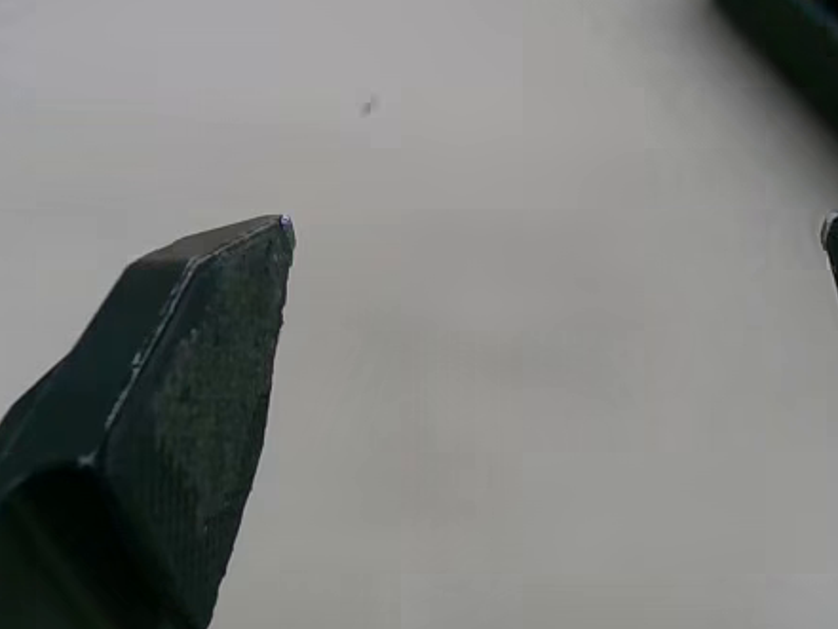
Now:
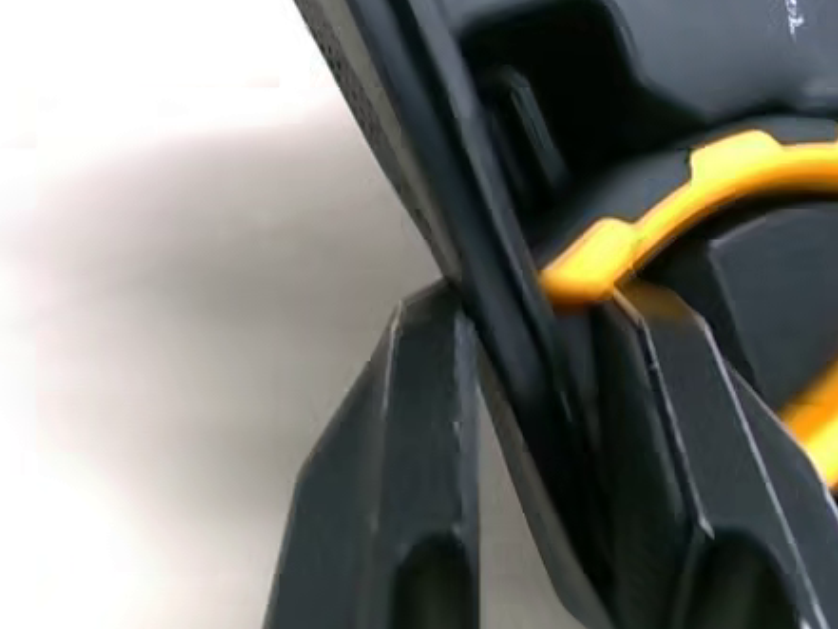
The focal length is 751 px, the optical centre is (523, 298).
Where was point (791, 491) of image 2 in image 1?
on the gripper
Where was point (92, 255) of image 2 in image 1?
out of view
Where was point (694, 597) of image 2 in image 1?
on the gripper
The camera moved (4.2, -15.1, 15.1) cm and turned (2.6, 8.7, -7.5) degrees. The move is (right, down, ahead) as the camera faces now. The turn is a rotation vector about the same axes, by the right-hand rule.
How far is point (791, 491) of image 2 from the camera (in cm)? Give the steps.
Same point in image 1: it moves with the camera, so can't triangulate
Depth by eye: about 6.2 cm
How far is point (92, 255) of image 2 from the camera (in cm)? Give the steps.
Same point in image 1: out of view, so can't triangulate
Depth by eye: about 15.8 cm
